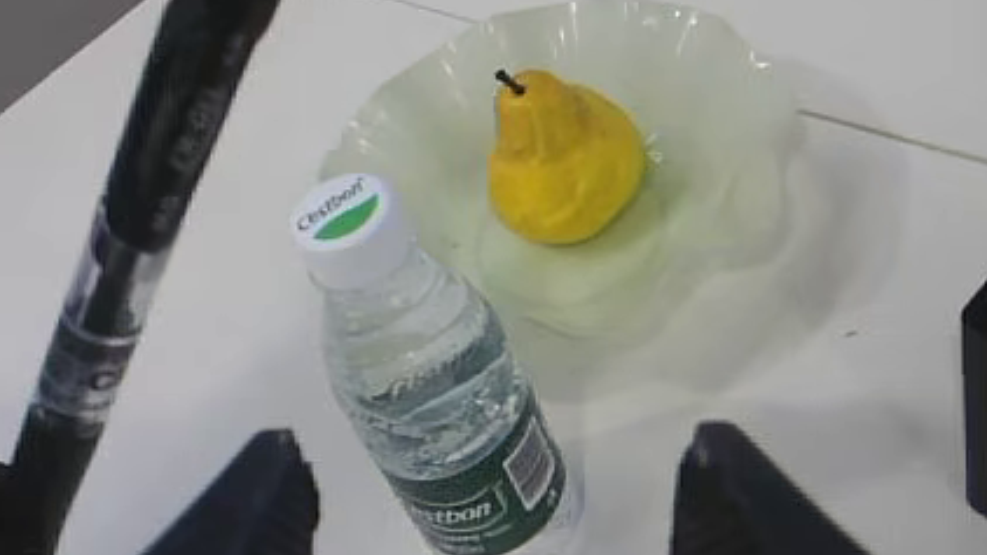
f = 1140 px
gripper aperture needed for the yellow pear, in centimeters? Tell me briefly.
Somewhere near 7.0 cm.
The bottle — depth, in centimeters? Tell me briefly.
It's 34.6 cm away.
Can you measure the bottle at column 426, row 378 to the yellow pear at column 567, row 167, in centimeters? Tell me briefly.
Roughly 17.6 cm in a straight line.
